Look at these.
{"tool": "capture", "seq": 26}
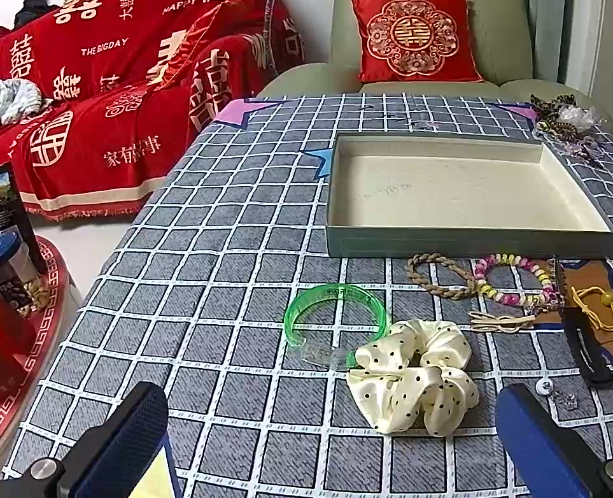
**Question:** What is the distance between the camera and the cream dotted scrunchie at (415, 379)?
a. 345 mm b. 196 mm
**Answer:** b

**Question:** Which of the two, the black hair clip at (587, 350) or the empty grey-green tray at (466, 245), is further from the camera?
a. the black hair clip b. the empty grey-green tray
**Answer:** b

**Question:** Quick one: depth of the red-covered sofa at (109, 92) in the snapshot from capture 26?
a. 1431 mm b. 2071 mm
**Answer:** a

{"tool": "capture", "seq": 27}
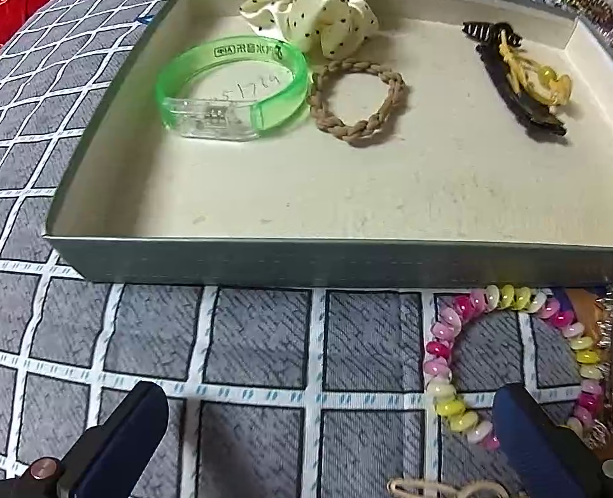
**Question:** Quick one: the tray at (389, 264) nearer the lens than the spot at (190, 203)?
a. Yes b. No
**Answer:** a

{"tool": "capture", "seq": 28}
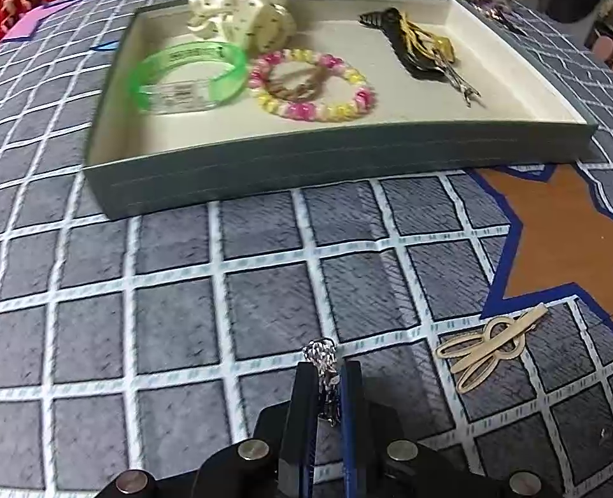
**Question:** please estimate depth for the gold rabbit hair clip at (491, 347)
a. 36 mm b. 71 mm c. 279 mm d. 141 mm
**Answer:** d

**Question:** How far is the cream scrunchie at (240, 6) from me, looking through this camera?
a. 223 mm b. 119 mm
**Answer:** a

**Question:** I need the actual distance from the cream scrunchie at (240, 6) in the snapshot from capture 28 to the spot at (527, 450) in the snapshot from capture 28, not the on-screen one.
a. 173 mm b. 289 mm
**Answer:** b

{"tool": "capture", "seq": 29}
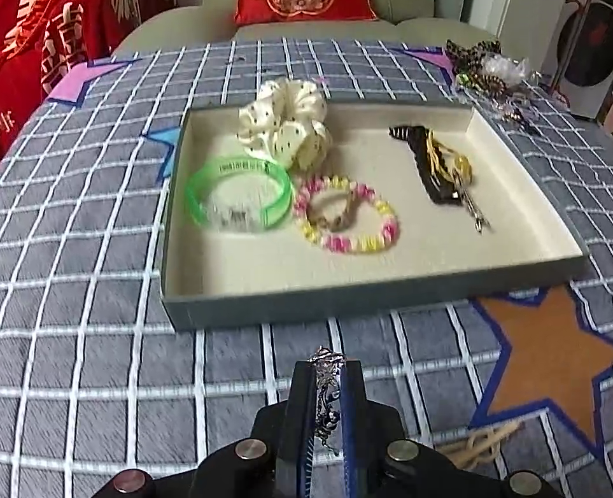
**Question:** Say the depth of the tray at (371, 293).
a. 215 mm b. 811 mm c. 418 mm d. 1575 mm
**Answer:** a

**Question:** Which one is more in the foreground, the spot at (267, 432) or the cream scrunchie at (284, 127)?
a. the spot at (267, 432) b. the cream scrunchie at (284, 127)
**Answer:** a

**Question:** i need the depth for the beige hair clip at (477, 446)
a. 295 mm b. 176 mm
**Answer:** b

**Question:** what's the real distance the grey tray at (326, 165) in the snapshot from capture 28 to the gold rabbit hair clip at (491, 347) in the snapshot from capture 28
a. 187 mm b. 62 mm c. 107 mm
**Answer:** c

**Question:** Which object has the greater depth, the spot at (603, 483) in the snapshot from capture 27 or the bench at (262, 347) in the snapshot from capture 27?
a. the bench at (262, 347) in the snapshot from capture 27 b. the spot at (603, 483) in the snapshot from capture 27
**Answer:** a

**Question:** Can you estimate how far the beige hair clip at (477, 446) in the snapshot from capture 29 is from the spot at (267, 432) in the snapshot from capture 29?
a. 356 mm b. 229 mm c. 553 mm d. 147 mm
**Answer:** d

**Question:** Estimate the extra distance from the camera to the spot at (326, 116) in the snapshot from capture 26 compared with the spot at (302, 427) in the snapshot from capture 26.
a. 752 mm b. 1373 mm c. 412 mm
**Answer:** c

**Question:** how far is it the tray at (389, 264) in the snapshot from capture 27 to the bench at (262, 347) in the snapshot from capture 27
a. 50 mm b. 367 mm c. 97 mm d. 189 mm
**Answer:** a

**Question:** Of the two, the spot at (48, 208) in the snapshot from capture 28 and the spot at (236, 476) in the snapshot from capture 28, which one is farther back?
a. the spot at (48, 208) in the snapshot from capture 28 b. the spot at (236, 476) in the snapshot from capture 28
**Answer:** a

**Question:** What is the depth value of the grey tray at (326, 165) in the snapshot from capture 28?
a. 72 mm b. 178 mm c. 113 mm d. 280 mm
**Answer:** b

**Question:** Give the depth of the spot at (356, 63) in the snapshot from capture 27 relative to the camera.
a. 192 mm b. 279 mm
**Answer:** a

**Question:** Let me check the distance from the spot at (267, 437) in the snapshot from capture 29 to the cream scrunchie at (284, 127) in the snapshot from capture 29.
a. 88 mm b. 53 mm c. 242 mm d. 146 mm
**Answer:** c

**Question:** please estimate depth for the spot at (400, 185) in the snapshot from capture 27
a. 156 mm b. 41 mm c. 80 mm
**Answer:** a

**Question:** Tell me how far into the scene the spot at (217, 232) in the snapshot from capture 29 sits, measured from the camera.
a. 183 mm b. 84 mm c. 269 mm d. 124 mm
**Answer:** c

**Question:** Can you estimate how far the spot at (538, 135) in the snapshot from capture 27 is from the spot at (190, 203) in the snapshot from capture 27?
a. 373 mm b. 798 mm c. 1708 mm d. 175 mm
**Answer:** d

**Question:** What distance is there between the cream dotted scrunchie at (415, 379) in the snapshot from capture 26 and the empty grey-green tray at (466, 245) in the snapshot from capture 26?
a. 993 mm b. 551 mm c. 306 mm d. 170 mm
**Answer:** d

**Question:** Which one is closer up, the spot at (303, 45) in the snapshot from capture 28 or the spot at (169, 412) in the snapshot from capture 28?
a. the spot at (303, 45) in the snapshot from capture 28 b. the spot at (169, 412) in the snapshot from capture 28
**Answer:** b

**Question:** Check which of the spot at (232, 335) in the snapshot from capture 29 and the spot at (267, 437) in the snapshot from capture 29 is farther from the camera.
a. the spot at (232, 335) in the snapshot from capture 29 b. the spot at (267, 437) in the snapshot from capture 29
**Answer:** a

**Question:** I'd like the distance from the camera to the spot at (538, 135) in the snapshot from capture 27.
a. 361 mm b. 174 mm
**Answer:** b

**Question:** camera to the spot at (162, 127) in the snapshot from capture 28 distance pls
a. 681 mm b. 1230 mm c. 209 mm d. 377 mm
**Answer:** c

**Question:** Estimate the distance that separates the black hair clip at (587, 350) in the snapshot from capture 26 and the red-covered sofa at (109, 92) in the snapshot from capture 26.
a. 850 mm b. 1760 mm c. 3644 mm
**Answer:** b

